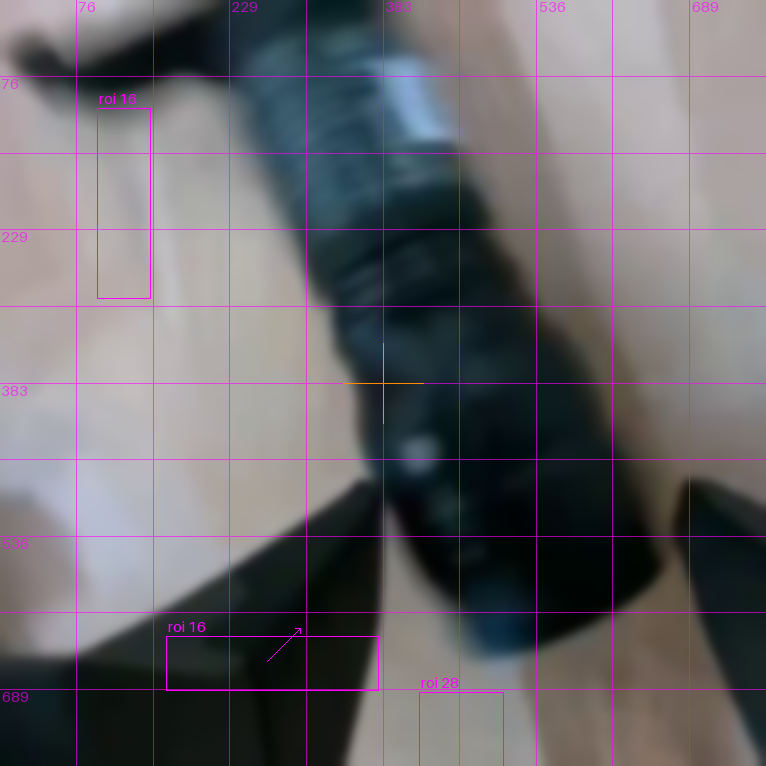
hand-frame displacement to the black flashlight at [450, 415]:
left by 0.5 inches, up by 0.8 inches, back by 0.4 inches
